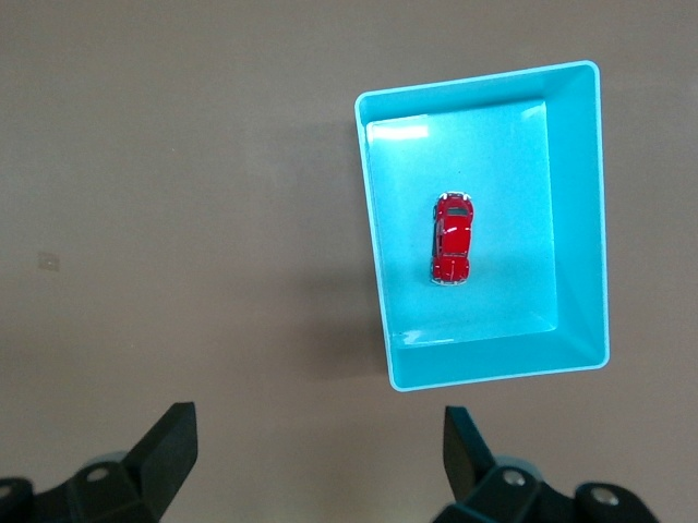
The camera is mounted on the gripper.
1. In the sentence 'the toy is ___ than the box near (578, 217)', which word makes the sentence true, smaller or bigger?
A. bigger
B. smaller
B
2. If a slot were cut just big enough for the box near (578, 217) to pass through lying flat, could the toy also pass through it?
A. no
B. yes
B
